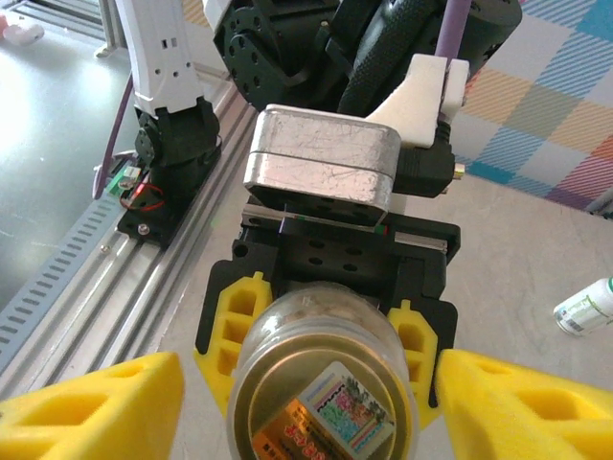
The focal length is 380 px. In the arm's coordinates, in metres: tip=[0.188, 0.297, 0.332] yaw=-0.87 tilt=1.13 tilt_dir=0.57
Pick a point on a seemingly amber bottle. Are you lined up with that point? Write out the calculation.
Seemingly amber bottle: pixel (327, 382)
Going straight down, the gripper lands at: (308, 373)
Offset right in the picture ≈ -0.001 m
Offset up in the picture ≈ -0.007 m
Picture right, in the arm's axes = (cos(yaw), sin(yaw)) = (cos(-0.87), sin(-0.87)) = (0.645, -0.764)
Picture up, in the arm's axes = (-sin(yaw), cos(yaw)) = (0.764, 0.645)
Move = offset right * picture right + offset up * picture up = -0.001 * (0.645, -0.764) + (-0.007) * (0.764, 0.645) = (-0.006, -0.004) m
New position = tip + move = (0.188, 0.297) + (-0.006, -0.004) = (0.182, 0.293) m
Length of the move = sqrt((-0.006)^2 + (-0.004)^2) = 0.007 m
Lined up (within 0.02 m)? 0.007 < 0.02, so yes
